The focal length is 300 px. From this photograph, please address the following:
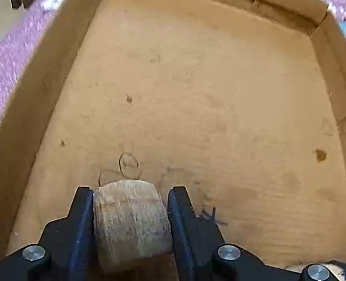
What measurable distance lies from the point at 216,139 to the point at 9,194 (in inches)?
4.29

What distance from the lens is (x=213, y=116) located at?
174 mm

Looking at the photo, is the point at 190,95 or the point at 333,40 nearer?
the point at 190,95

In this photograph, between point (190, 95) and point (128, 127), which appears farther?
point (190, 95)

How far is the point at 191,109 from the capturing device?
172mm

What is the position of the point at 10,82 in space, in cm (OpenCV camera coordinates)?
(-9.6, -3.4, 16.0)

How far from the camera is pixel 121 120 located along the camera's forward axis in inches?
6.17

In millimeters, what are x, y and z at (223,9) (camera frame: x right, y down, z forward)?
(46, -109, 237)

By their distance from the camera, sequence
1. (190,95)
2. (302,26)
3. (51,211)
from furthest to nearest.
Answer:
(302,26) → (190,95) → (51,211)

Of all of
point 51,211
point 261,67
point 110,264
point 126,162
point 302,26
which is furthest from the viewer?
point 302,26

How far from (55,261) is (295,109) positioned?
179mm

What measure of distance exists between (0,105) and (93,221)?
9.5 centimetres

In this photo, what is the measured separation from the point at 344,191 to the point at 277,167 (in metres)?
0.058

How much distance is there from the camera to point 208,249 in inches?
3.37

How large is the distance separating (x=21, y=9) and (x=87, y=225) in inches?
59.72

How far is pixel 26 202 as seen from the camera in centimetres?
12.4

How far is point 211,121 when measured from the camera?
6.75 inches

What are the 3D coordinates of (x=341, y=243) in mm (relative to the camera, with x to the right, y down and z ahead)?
(104, 63, 155)

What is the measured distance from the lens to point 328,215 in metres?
0.162

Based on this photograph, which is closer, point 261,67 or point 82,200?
point 82,200

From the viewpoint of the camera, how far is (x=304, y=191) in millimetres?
165

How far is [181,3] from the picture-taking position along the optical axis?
0.225m

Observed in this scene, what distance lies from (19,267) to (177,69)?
5.83 inches
